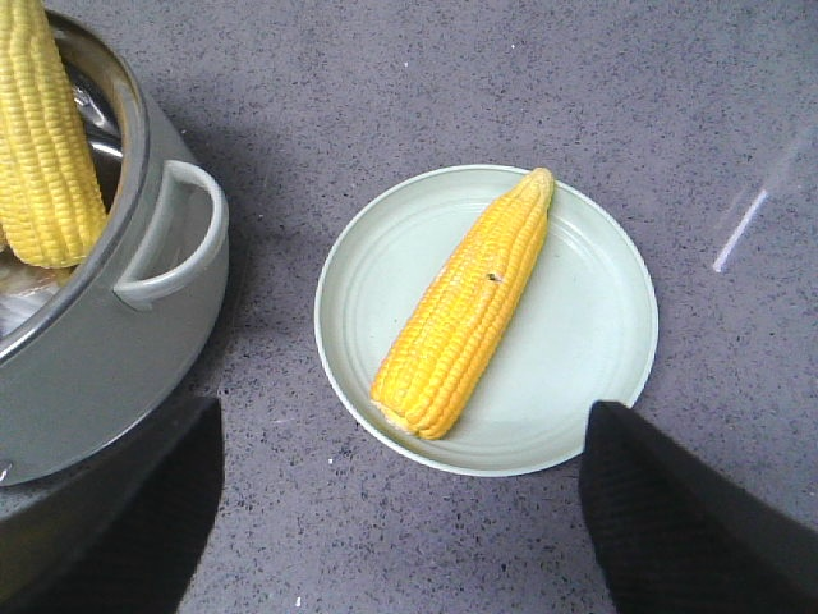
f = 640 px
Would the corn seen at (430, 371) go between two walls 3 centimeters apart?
No.
